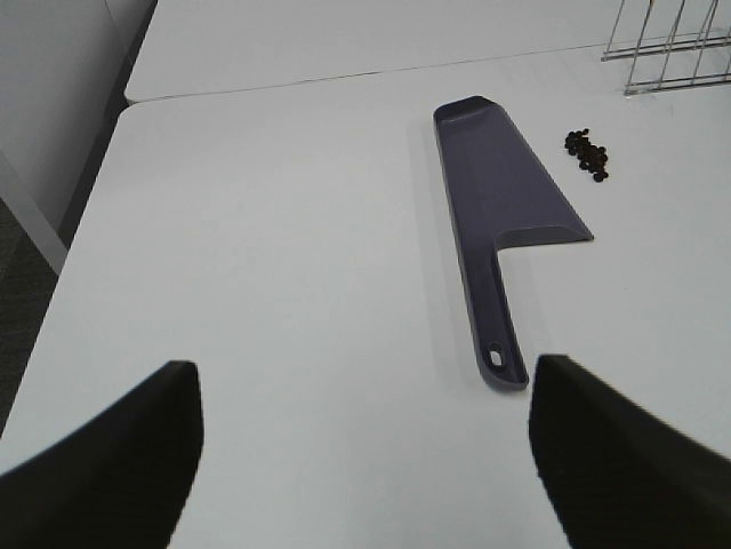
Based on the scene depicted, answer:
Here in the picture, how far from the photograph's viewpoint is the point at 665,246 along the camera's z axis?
0.454 metres

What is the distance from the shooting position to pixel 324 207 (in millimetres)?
513

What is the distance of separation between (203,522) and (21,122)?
40.2 centimetres

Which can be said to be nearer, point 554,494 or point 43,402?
point 554,494

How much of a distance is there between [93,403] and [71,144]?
0.326 m

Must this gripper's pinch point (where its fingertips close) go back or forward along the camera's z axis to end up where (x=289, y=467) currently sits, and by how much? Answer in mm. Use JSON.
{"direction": "forward", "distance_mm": 241}

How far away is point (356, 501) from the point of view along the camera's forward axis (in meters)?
0.344

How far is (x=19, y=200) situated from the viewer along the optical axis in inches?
20.26

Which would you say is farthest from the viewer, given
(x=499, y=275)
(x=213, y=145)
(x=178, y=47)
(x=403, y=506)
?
(x=178, y=47)

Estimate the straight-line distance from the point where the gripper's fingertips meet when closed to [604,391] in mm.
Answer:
48

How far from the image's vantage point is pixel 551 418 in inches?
4.31

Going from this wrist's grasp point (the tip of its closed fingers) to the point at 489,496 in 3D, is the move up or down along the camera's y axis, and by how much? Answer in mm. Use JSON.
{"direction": "down", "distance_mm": 116}

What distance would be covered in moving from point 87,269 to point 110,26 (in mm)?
393

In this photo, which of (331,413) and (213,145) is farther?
(213,145)

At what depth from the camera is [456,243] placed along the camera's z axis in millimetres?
474

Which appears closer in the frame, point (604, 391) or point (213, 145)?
point (604, 391)

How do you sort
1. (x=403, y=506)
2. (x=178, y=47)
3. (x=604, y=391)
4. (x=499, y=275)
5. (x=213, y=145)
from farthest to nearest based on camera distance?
1. (x=178, y=47)
2. (x=213, y=145)
3. (x=499, y=275)
4. (x=403, y=506)
5. (x=604, y=391)

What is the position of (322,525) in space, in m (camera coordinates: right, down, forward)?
(-0.024, 0.163, 0.337)

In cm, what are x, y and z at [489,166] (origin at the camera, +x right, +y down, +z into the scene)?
(11.7, -7.7, 52.6)

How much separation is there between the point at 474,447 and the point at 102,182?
1.411 feet

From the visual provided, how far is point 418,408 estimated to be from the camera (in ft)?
1.245

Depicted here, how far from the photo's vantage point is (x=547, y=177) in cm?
51.2

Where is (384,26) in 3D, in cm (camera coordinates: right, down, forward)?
(2.6, -28.1, 71.5)

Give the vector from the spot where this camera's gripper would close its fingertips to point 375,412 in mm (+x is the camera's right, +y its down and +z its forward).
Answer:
(8, 78, 260)

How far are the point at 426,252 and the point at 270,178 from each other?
0.577ft

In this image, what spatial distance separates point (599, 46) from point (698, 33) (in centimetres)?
11.3

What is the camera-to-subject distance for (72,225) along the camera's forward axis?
0.591 m
